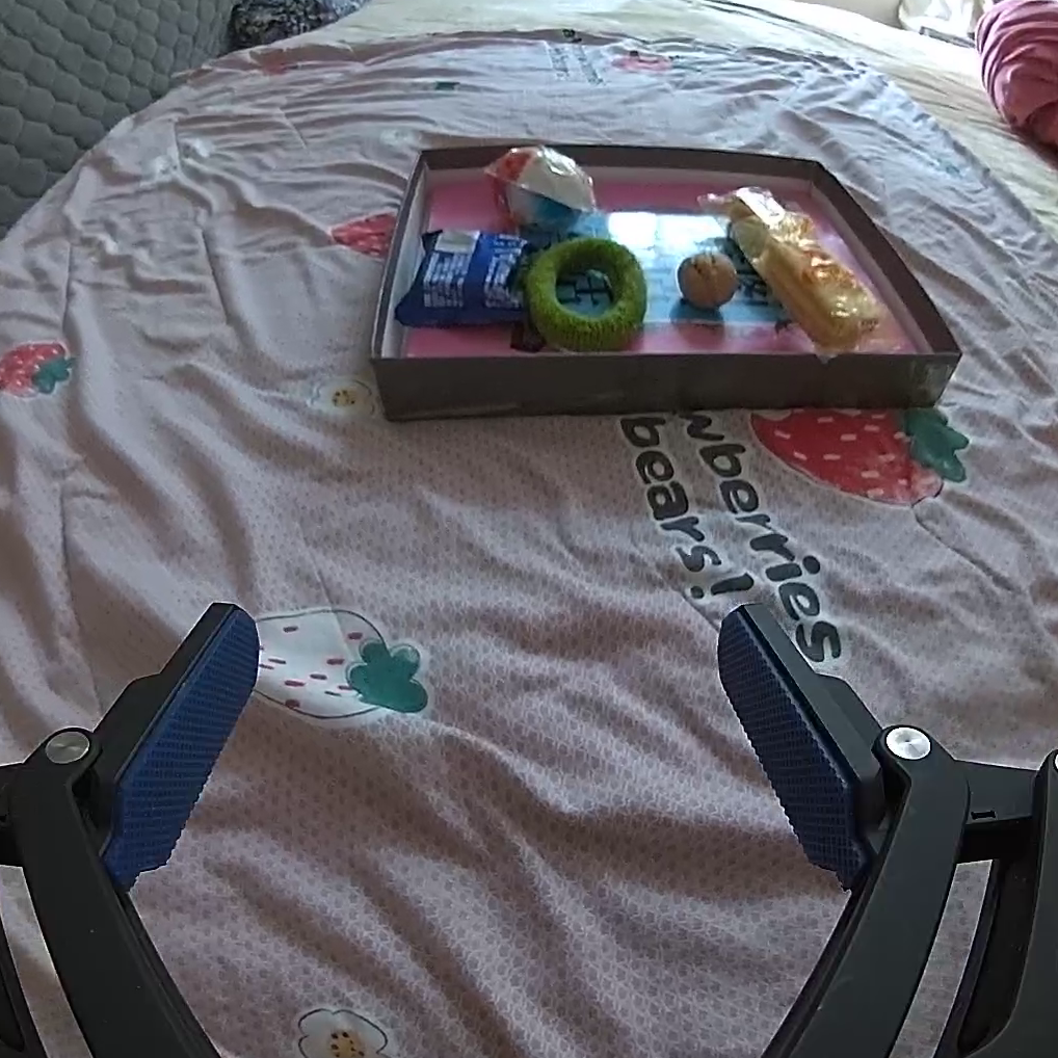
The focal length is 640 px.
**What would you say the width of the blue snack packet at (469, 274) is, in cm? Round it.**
About 6 centimeters

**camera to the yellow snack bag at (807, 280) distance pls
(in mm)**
About 286 millimeters

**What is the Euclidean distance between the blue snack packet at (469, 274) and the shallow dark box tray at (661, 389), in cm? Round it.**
About 12 centimeters

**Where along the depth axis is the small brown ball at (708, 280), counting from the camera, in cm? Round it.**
About 33 centimeters

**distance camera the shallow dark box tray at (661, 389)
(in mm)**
About 290 millimeters

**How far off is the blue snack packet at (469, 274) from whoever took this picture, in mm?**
About 334 millimeters

